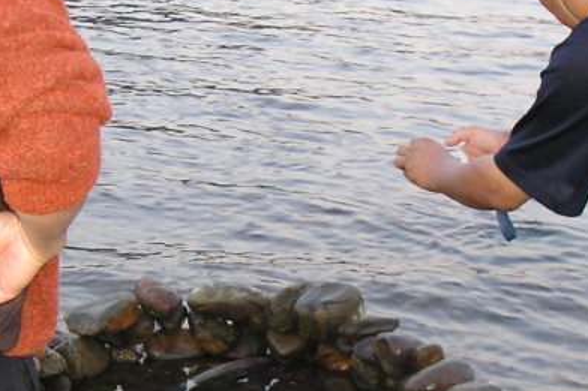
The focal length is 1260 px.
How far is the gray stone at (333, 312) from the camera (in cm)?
604.3
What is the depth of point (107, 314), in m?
5.93
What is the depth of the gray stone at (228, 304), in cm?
610.5
